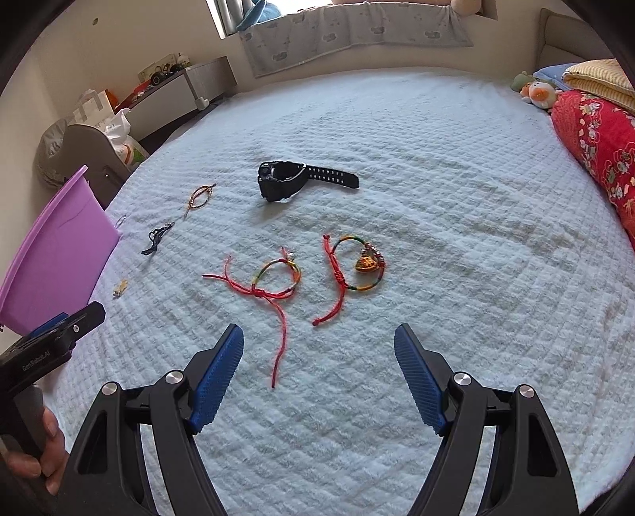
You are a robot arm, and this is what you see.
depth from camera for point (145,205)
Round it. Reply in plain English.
Its depth is about 0.44 meters.
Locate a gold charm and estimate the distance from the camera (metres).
(365,263), 0.22 meters
